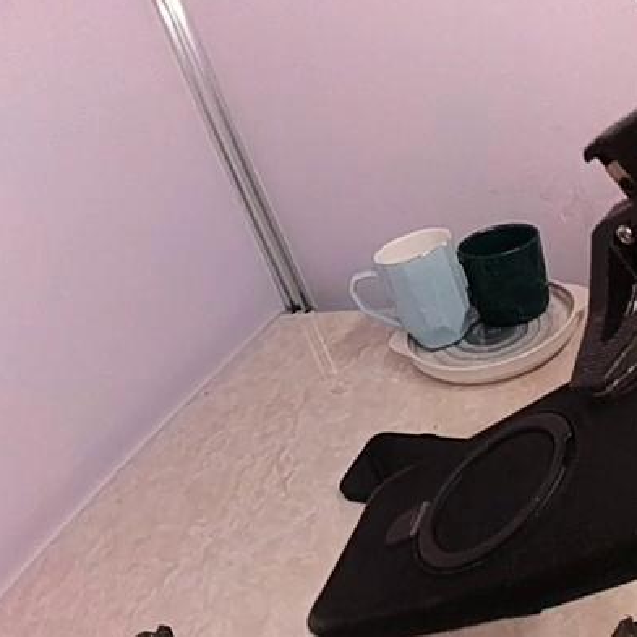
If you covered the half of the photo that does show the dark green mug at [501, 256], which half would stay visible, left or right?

Left

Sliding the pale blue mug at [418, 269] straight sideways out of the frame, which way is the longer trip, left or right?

Left

